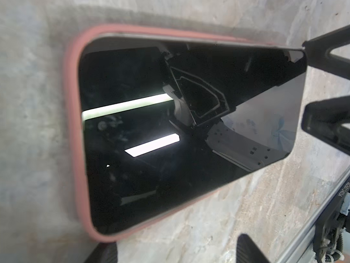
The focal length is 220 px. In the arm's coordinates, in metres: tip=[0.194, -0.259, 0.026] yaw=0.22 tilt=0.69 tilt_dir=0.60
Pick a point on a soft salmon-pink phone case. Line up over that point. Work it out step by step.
Soft salmon-pink phone case: at (73, 124)
Spot straight below the gripper: (150, 222)
Error right in the image ≈ -0.033 m
Error up in the image ≈ 0.054 m
Image right, in the arm's axes = (cos(yaw), sin(yaw)) = (cos(0.22), sin(0.22)) = (0.976, 0.218)
Image up, in the arm's axes = (-sin(yaw), cos(yaw)) = (-0.218, 0.976)
Move = error right · image right + error up · image up = -0.033 · (0.976, 0.218) + 0.054 · (-0.218, 0.976) = (-0.044, 0.046) m
New position = tip + move = (0.194, -0.259) + (-0.044, 0.046) = (0.150, -0.213) m
Length of the move = √((-0.044)² + 0.046²) = 0.064 m
Already lined up (within 0.02 m)? 0.064 ≥ 0.02, so no
